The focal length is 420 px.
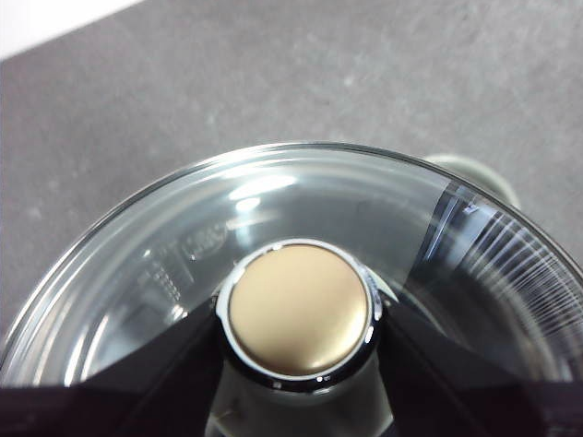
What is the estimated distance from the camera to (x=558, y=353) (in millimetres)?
157

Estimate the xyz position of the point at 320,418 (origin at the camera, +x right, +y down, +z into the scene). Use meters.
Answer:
(0.007, 0.051, 0.108)

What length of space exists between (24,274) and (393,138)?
356 mm

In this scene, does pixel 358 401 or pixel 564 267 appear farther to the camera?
pixel 564 267

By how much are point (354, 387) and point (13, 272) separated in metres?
0.357

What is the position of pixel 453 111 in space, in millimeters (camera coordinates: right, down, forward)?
(169, -112, 435)

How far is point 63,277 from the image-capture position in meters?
0.172

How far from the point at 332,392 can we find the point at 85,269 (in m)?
0.125

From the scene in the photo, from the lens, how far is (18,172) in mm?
414

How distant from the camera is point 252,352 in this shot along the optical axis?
96 mm

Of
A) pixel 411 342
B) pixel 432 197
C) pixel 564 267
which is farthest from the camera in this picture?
pixel 432 197

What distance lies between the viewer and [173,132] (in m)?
0.426

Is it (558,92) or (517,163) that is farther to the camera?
(558,92)

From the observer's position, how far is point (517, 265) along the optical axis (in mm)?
173

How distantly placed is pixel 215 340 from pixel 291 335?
0.024 m

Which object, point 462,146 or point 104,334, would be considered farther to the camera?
point 462,146

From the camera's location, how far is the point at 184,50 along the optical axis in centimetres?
49.0

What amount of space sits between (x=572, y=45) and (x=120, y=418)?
1.952 ft

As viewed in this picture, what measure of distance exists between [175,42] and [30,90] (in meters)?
0.167

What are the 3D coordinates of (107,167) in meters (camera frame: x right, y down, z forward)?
(-0.176, -0.049, 0.406)

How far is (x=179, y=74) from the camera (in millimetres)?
469

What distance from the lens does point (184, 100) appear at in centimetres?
44.7

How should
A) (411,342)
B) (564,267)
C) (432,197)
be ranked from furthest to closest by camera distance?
1. (432,197)
2. (564,267)
3. (411,342)
